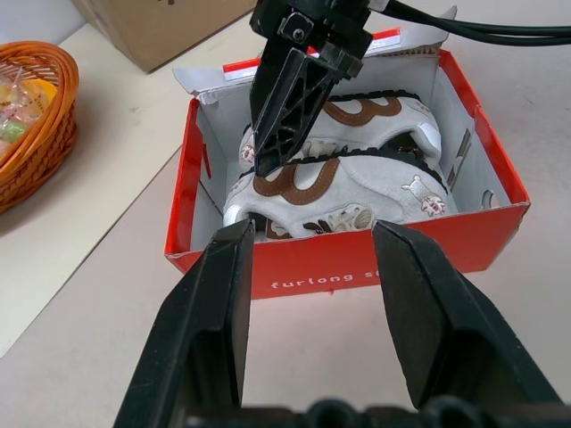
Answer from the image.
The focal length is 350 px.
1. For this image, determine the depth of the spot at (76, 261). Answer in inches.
12.3 in
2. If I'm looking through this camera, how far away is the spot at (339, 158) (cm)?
22.9 cm
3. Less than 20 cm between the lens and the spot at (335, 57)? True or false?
True
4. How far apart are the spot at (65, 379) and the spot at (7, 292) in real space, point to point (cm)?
11.9 cm
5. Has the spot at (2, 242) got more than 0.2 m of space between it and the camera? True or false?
True
